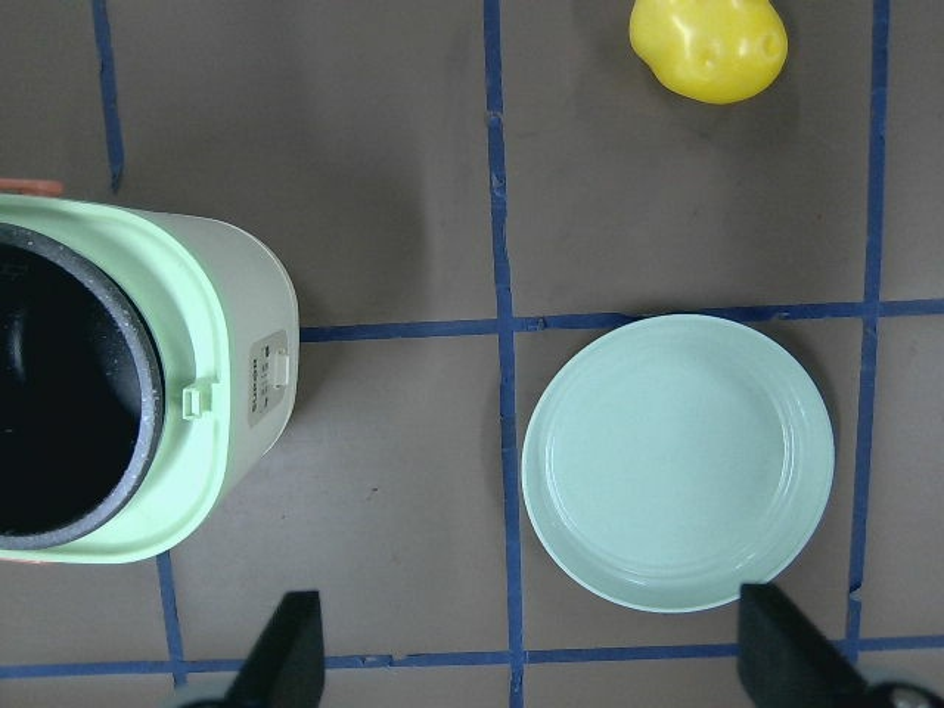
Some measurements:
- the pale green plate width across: 20 cm
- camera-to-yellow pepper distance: 38 cm
